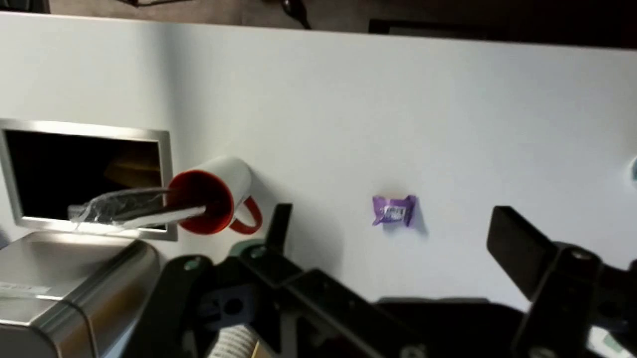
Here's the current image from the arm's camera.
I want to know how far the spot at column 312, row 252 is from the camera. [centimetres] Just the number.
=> 58.4
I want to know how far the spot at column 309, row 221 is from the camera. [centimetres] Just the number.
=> 56.7
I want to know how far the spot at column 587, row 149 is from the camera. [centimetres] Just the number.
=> 49.1
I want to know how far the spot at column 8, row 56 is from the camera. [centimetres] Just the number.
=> 53.6
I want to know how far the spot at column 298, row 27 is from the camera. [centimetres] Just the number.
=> 138.0
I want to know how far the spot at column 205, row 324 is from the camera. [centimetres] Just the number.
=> 10.8
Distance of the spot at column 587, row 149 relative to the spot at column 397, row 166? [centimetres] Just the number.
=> 25.2
